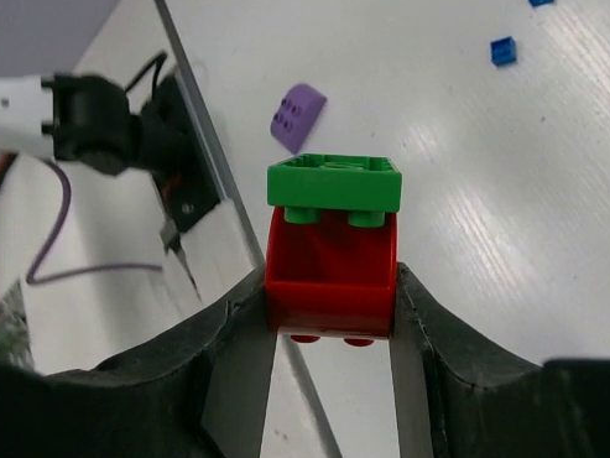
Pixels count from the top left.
Ranking the green brick seen at (x=333, y=183) and the point at (x=378, y=400) by distance from the camera, which comes out farther? Use a full sentence. Comparing how far the green brick seen at (x=333, y=183) and the point at (x=378, y=400) are from the camera, the farther is the point at (x=378, y=400).
Ranking the red brick seen at (x=330, y=269) and the point at (x=228, y=152) by distance from the camera, which comes out farther? Use a full sentence. Comparing how far the red brick seen at (x=330, y=269) and the point at (x=228, y=152) are from the camera, the farther is the point at (x=228, y=152).
Ranking the point at (x=425, y=35) and the point at (x=183, y=192) by distance from the camera, which comes out farther? Use a full sentence. Comparing how far the point at (x=425, y=35) and the point at (x=183, y=192) are from the camera, the farther is the point at (x=183, y=192).
Ranking the point at (x=428, y=9) and the point at (x=188, y=428) by distance from the camera, which comes out farther? Use a full sentence. Comparing how far the point at (x=428, y=9) and the point at (x=188, y=428) are from the camera, the farther is the point at (x=428, y=9).
Report the depth value at the point at (x=480, y=72). Use a full sentence. The depth of the point at (x=480, y=72) is 35.3 cm.
how far between the point at (x=183, y=192) and the green brick seen at (x=333, y=183)
Use a full sentence. A straight line from the point at (x=183, y=192) to the green brick seen at (x=333, y=183) would be 48.1 cm long.
